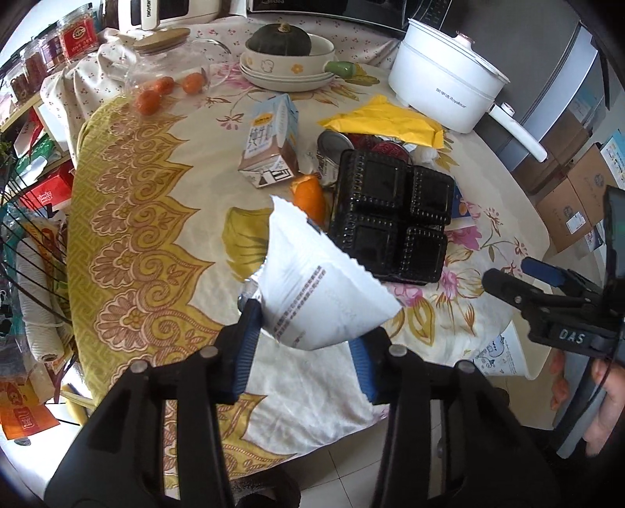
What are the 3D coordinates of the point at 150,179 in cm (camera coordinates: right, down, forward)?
(-17.1, -7.5, 22.6)

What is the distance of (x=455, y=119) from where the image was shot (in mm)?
338

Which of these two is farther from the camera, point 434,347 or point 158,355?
point 434,347

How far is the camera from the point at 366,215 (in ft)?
0.601

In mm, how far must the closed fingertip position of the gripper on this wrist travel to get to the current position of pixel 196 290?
106

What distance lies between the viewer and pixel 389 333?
197 mm

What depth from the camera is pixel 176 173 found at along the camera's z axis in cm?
23.5

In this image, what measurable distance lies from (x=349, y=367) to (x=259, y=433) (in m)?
0.093

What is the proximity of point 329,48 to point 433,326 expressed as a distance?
434 millimetres

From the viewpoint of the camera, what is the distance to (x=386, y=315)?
75mm

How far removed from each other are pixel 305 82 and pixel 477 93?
306 mm

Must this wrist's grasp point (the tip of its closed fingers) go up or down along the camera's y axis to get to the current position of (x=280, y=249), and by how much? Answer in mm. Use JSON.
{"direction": "up", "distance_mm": 33}

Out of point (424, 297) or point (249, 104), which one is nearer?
point (424, 297)

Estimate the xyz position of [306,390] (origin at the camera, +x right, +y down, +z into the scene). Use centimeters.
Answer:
(0.3, 11.4, 16.6)

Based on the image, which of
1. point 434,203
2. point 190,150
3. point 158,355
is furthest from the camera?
point 190,150

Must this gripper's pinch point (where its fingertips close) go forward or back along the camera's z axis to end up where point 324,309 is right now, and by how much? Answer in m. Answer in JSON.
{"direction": "back", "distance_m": 0.047}

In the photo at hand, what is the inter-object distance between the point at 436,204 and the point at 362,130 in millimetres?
94

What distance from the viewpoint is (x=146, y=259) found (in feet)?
0.624

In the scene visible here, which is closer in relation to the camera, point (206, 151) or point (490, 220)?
point (206, 151)

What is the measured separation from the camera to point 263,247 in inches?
8.35

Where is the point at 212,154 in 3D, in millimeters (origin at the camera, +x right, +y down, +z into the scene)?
(-106, -107, 254)

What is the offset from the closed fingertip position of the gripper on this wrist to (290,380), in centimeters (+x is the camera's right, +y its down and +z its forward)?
(-0.9, 7.1, 3.8)

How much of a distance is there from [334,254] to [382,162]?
13.4 centimetres

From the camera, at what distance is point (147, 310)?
0.171m

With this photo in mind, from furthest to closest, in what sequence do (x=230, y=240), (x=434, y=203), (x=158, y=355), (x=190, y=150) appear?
1. (x=190, y=150)
2. (x=230, y=240)
3. (x=434, y=203)
4. (x=158, y=355)

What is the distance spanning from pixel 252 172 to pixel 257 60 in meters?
0.217

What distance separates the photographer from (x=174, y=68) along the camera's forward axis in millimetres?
295
